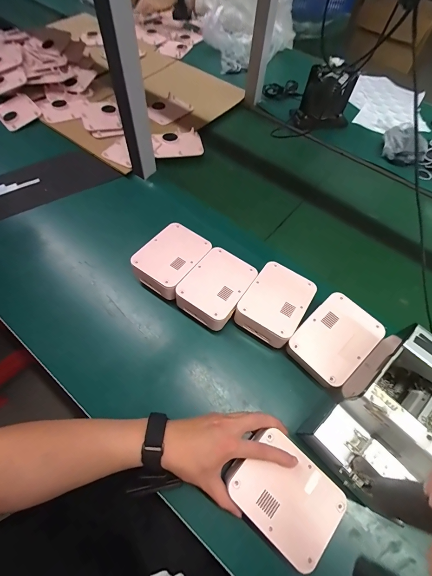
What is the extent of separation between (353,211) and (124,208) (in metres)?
0.617

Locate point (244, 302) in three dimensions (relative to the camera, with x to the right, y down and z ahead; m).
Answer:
(0.046, 0.024, 0.450)

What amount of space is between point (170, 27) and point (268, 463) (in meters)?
1.369

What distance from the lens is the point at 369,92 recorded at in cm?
91.6

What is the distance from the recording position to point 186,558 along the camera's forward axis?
403mm

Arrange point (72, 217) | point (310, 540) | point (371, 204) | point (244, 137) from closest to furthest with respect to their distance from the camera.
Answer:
point (310, 540) < point (72, 217) < point (371, 204) < point (244, 137)

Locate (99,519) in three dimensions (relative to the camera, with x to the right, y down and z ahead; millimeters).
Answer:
(-160, 317, 380)

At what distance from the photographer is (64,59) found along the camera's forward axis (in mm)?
824

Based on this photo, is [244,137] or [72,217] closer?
[72,217]

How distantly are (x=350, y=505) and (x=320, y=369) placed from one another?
0.584 feet

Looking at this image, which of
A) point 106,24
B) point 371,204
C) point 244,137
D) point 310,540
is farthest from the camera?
point 244,137

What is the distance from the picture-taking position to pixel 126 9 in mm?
411

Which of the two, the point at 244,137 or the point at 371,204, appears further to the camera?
the point at 244,137

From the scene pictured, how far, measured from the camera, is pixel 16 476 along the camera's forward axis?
0.305 metres

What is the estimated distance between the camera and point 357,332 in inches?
16.89

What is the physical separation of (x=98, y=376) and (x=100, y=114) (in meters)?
0.688

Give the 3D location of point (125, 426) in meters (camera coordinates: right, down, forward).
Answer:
(-0.116, 0.178, 0.355)

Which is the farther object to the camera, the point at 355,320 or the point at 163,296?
the point at 163,296

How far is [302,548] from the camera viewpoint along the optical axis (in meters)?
0.318

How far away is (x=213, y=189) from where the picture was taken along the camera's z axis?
72.2cm

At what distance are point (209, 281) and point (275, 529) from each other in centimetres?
33.7

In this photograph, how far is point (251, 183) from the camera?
2.367 feet

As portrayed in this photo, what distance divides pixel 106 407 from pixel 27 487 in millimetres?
161
